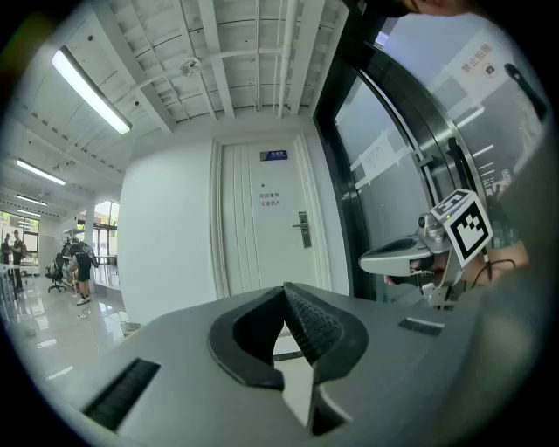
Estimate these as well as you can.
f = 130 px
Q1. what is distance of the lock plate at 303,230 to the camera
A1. 1193 mm

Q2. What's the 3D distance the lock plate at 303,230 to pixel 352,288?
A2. 714 mm

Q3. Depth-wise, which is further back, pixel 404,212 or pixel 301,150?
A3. pixel 301,150

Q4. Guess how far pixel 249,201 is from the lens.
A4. 1203 mm

